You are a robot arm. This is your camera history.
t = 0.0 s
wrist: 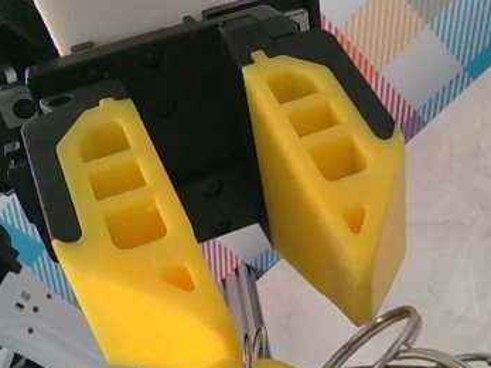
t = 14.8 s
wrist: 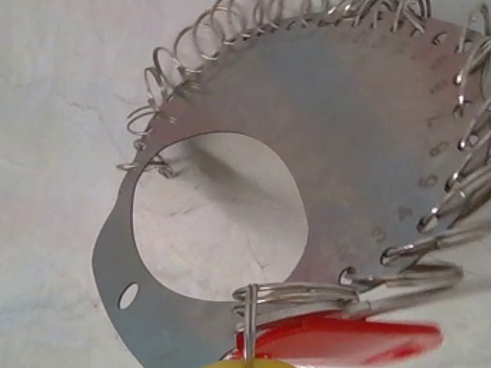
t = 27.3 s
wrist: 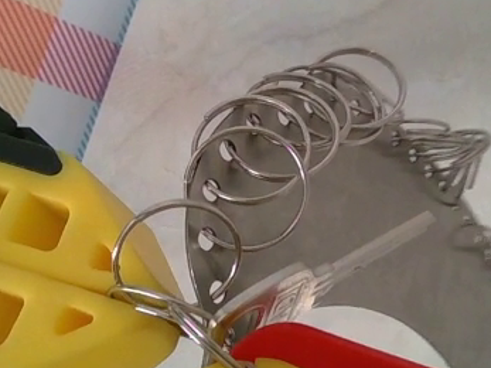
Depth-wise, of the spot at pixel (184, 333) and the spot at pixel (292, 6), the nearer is the spot at pixel (184, 333).
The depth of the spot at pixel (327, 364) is 3.8 in.
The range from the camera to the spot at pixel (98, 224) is 4.1 in.
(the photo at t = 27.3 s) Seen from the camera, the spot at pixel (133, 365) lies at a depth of 4.0 in.
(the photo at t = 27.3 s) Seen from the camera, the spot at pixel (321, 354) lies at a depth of 3.7 in.
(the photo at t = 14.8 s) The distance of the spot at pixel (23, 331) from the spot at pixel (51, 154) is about 4.1 in.
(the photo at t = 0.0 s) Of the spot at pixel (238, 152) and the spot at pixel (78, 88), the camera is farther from the spot at pixel (238, 152).
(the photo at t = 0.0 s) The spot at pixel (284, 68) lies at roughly 5.3 in from the camera.
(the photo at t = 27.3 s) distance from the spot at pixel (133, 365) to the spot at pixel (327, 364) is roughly 1.4 in
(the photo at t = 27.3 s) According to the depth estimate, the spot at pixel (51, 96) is 29.8 in from the camera.
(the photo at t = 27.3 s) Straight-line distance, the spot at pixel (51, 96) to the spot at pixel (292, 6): 17.0 in.
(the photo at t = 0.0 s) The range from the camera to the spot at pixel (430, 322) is 21.5 in.
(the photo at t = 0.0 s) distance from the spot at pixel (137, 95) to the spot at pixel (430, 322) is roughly 18.7 in
